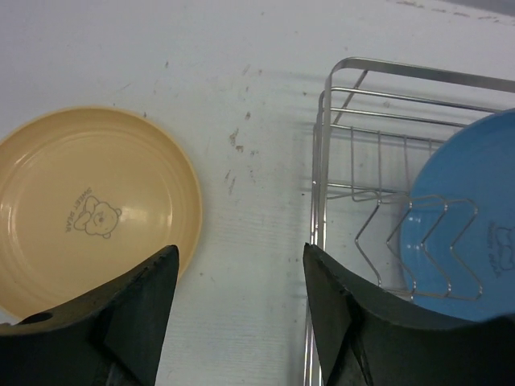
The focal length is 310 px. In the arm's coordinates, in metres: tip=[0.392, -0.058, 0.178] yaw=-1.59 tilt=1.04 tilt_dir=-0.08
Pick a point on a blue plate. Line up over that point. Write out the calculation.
Blue plate: at (472, 166)
Spot straight below the gripper: (233, 252)
Offset right in the image ≈ 0.203 m
Offset up in the image ≈ 0.073 m
Image right, in the arm's axes = (cos(yaw), sin(yaw)) = (cos(-1.59), sin(-1.59)) = (-0.019, -1.000)
Image up, in the arm's axes = (-sin(yaw), cos(yaw)) = (1.000, -0.019)
Move = offset right × image right + offset up × image up = 0.203 × (-0.019, -1.000) + 0.073 × (1.000, -0.019) = (0.069, -0.204) m
Target = tip + move = (0.392, -0.058) + (0.069, -0.204) = (0.461, -0.262) m
Distance to move = √(0.069² + (-0.204)²) = 0.215 m
Lined up before the move (within 0.02 m)? 0.215 ≥ 0.02, so no
